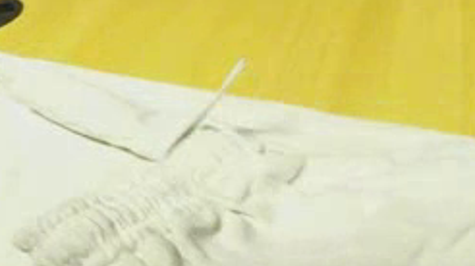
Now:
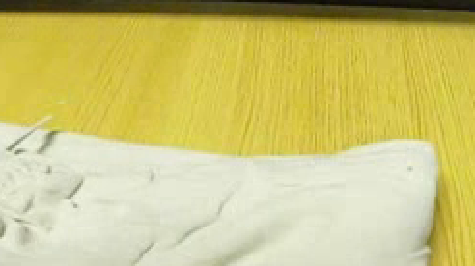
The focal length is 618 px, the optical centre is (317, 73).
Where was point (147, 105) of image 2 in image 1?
[368, 75]
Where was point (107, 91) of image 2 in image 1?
[318, 57]
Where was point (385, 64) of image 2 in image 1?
out of view
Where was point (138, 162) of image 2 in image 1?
[368, 142]
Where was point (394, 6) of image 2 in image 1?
out of view
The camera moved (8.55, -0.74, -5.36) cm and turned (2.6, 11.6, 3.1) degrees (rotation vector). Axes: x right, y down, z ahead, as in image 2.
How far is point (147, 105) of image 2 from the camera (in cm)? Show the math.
Same point in image 1: (368, 75)
Lens distortion: too large to triangulate
Estimated depth ≈ 48.6 cm
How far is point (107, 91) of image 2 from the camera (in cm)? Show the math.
Same point in image 1: (318, 57)
Lens distortion: too large to triangulate
Estimated depth ≈ 49.7 cm
